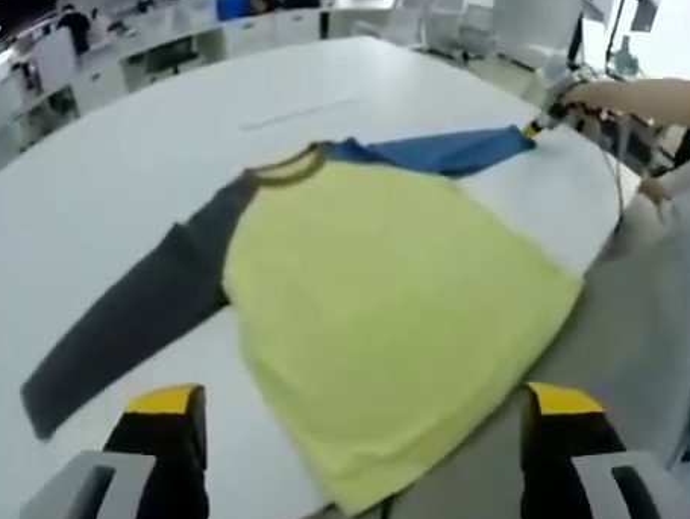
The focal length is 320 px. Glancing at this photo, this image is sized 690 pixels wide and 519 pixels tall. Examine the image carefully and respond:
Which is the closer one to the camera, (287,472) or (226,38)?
(287,472)

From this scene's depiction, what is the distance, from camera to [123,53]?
1.48m

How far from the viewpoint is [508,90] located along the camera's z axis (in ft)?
9.45

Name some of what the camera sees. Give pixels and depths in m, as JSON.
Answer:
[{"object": "grey sleeve", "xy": [135, 320], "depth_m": 0.297}, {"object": "white round table", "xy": [90, 185], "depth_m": 0.468}, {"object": "blue sleeve", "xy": [448, 152], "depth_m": 0.510}]

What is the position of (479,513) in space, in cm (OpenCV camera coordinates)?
(10.7, 21.0, 18.5)

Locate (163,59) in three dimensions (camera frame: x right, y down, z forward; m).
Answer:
(-1.833, -1.946, 2.356)

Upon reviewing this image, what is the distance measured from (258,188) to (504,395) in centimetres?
39.5

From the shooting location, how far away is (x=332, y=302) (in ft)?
1.05

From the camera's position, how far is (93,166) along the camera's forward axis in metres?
0.51

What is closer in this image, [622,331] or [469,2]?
[622,331]

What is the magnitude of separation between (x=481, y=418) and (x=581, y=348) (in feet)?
0.50

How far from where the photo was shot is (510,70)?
3.55 meters

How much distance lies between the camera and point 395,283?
1.103 ft

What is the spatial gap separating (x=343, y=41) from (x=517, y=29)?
4335 millimetres

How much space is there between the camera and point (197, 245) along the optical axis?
0.37 meters

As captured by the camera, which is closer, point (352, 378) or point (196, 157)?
point (352, 378)

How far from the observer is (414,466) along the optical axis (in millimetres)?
217

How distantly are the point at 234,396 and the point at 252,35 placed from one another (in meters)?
2.49
